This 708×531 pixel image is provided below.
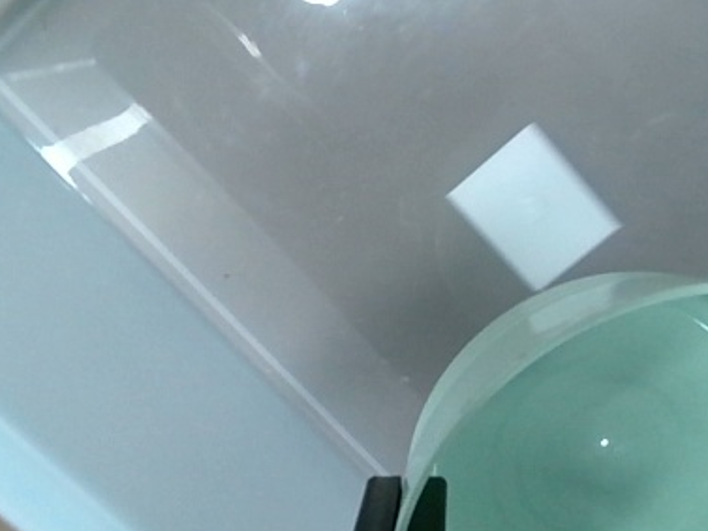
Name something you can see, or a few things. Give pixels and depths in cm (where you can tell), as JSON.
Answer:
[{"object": "white label", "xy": [534, 205], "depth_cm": 23.0}, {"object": "clear bin", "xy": [316, 162]}]

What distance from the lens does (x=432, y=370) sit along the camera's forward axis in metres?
0.257

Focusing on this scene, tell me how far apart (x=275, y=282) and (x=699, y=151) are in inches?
5.74

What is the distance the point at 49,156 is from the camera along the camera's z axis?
248 millimetres

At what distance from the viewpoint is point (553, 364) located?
19.5 centimetres

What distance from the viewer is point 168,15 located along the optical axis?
22.6 cm

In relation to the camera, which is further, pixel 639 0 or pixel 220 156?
pixel 220 156

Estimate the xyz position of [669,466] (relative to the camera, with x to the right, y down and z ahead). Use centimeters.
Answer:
(9.0, 5.8, 20.0)

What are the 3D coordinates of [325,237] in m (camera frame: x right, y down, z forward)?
(-0.009, -0.009, 0.245)

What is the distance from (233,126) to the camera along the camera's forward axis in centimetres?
23.5

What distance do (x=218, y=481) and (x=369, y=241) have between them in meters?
0.096

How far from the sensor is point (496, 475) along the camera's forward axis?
200 mm

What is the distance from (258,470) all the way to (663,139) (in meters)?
0.175

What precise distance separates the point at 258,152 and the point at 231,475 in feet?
0.360

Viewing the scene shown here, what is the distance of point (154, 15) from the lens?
0.226 metres

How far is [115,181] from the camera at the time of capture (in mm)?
248

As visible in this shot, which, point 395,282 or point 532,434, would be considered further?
point 395,282

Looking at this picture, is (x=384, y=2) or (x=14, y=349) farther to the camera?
(x=14, y=349)
